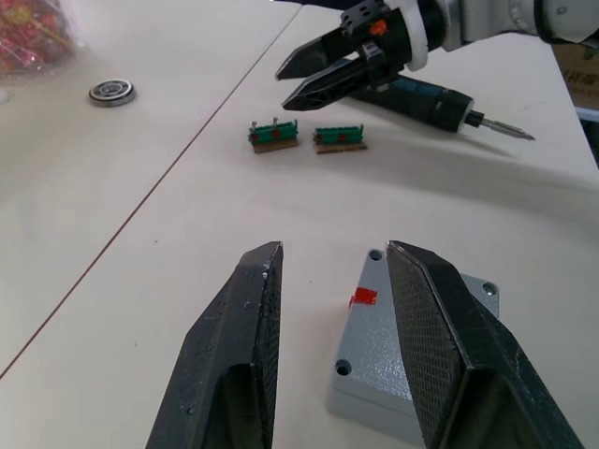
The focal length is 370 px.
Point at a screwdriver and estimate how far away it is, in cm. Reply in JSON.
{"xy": [429, 103], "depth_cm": 37.0}
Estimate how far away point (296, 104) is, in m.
0.323
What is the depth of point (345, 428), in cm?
19.7
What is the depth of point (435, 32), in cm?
28.7
